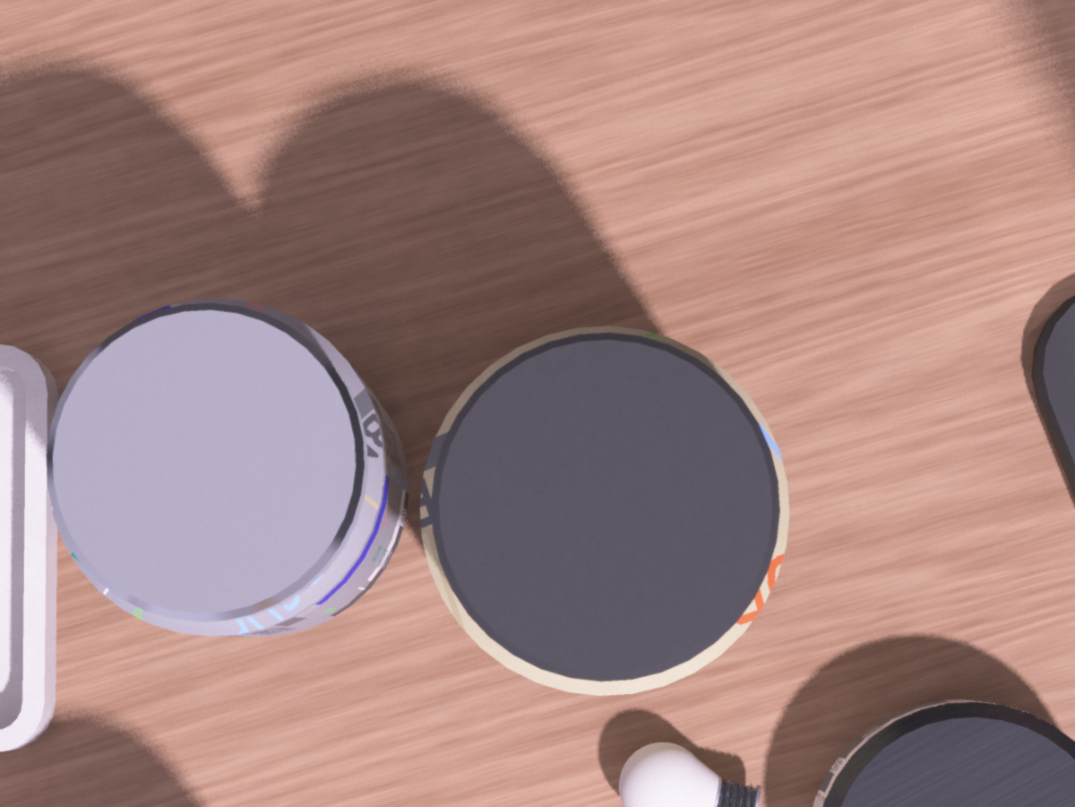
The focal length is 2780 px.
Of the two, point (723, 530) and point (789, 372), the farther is point (789, 372).
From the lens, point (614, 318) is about 79.0 cm away.
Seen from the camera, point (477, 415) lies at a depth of 65.2 cm.
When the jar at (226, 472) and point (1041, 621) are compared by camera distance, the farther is point (1041, 621).
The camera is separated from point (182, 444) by 65.8 cm.
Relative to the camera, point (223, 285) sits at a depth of 79.2 cm.
